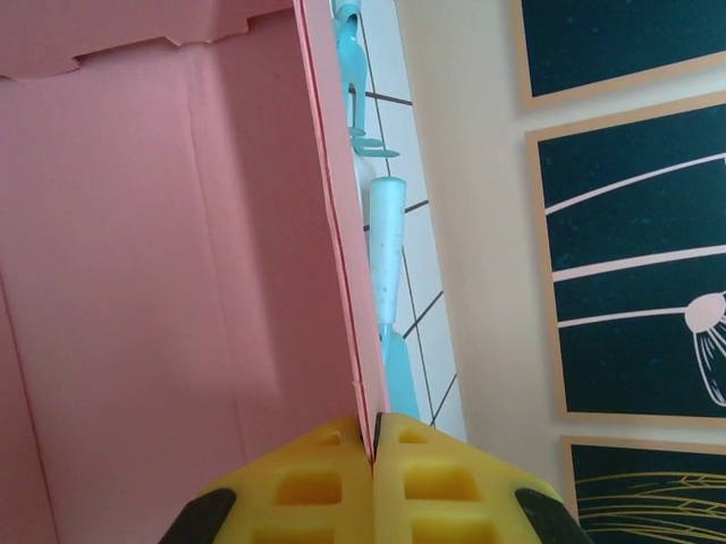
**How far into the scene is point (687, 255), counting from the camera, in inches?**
Roughly 16.9in.

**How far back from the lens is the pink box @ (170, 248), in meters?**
Roughly 0.109m.

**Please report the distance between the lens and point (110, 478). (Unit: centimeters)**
Roughly 11.8cm.

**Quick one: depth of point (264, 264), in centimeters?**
Roughly 10.9cm.

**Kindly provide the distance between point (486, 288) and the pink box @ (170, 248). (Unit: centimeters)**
Roughly 44.4cm.

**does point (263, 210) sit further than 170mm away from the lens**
No.

